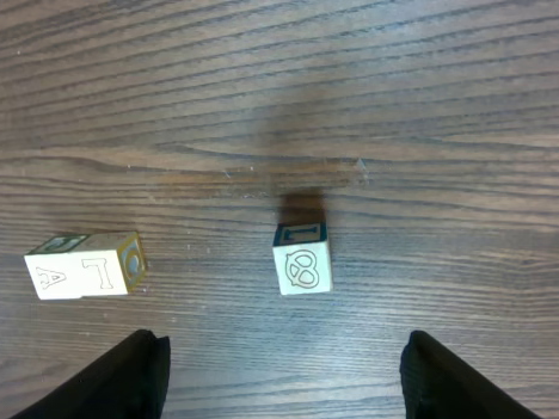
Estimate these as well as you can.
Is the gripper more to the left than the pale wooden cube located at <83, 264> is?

No

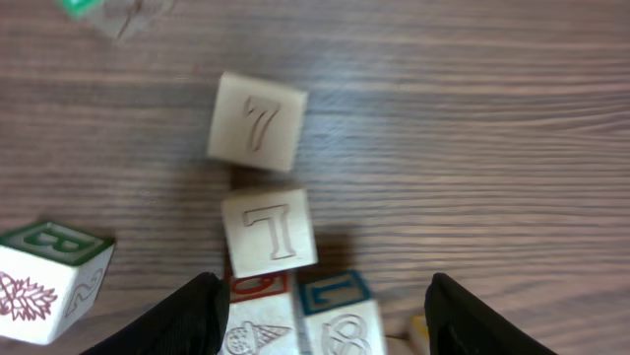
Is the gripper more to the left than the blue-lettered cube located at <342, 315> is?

Yes

